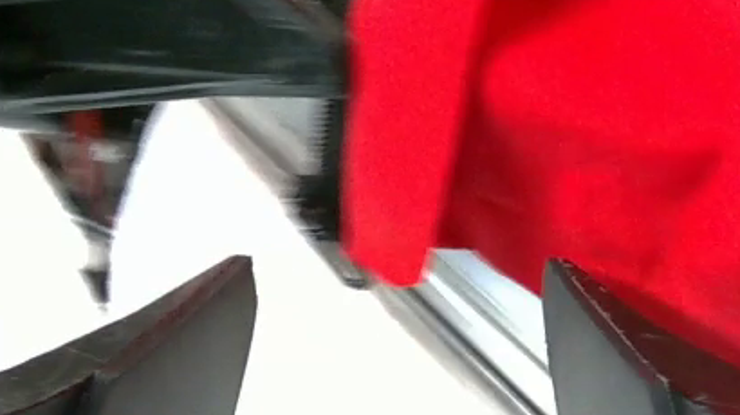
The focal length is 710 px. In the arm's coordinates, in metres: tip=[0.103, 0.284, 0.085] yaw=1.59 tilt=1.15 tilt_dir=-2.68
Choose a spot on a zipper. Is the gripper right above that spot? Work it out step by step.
Zipper: at (318, 197)
Where the gripper would land: (415, 274)
Error right in the image ≈ -0.018 m
Error up in the image ≈ 0.017 m
Image right, in the arm's axes = (cos(yaw), sin(yaw)) = (cos(1.59), sin(1.59)) = (-0.019, 1.000)
Image up, in the arm's axes = (-sin(yaw), cos(yaw)) = (-1.000, -0.019)
Move = error right × image right + error up × image up = -0.018 × (-0.019, 1.000) + 0.017 × (-1.000, -0.019) = (-0.017, -0.018) m
New position = tip + move = (0.103, 0.284) + (-0.017, -0.018) = (0.086, 0.266) m
Length of the move = √((-0.017)² + (-0.018)²) = 0.025 m
Lined up (within 0.02 m)? 0.025 ≥ 0.02, so no
